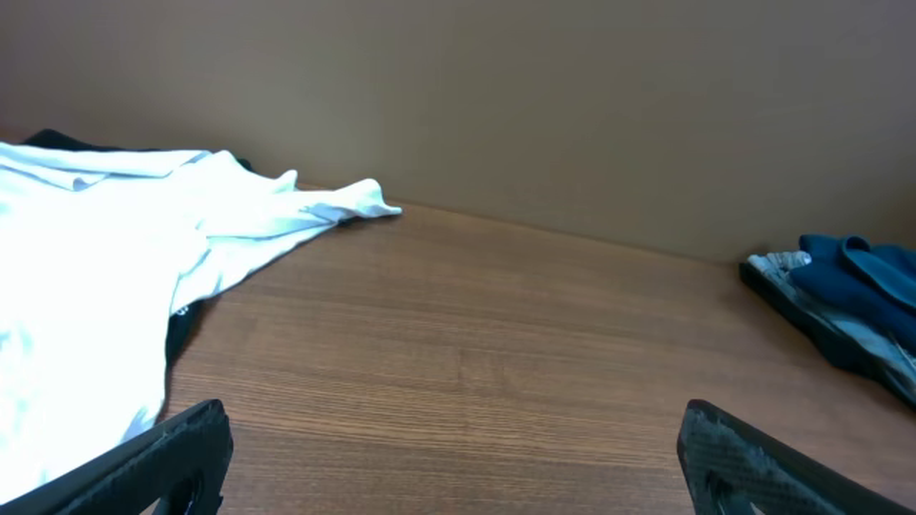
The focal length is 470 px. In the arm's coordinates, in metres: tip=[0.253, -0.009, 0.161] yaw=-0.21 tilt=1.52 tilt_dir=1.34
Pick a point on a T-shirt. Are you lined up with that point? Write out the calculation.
T-shirt: at (86, 272)
Going straight down, the gripper lands: below the image
Error right in the image ≈ -0.240 m
Error up in the image ≈ 0.224 m
Image right, in the arm's axes = (cos(yaw), sin(yaw)) = (cos(-0.21), sin(-0.21)) = (0.978, -0.208)
Image up, in the arm's axes = (-sin(yaw), cos(yaw)) = (0.208, 0.978)
Move = error right * image right + error up * image up = -0.240 * (0.978, -0.208) + 0.224 * (0.208, 0.978) = (-0.188, 0.269) m
New position = tip + move = (0.253, -0.009) + (-0.188, 0.269) = (0.065, 0.260) m
Distance to move = sqrt((-0.188)^2 + 0.269^2) = 0.328 m
Lined up (within 0.02 m)? 0.328 >= 0.02, so no
